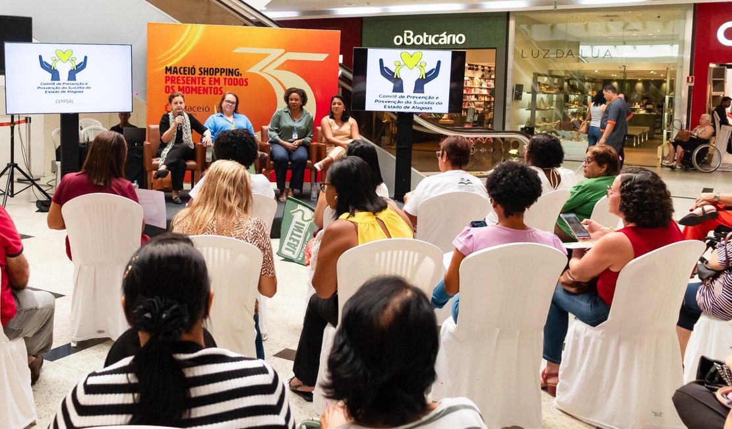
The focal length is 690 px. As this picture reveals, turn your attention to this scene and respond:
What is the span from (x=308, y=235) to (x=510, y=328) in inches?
54.2

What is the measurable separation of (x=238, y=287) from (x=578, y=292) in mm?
1525

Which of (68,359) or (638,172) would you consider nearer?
(638,172)

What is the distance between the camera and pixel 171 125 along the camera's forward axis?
24.4 ft

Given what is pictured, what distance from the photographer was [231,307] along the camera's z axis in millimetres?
2945

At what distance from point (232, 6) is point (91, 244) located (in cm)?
641

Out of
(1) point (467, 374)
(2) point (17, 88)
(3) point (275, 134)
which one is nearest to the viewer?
(1) point (467, 374)

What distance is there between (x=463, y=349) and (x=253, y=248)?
0.95 metres

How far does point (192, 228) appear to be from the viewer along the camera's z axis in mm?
3029

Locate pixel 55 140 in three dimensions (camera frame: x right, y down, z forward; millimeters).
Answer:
(-4052, -967, 8992)

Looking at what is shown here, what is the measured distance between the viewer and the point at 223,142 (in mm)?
4055

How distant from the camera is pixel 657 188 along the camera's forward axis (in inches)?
115

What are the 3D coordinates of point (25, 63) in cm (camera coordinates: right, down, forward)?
(-328, -145, 665)

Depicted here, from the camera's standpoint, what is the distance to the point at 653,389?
2.93 m

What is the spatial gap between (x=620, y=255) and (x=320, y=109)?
6336mm

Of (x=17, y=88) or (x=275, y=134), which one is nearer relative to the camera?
(x=17, y=88)

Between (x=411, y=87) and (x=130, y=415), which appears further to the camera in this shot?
(x=411, y=87)

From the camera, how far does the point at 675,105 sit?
14336 mm

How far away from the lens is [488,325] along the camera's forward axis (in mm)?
2758

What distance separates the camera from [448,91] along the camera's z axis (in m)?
7.79

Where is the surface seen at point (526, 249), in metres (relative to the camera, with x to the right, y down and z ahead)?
(0.62, 0.14, 2.64)

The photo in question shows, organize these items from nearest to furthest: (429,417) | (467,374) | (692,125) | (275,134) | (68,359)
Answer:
(429,417), (467,374), (68,359), (275,134), (692,125)

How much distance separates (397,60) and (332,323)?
5141mm
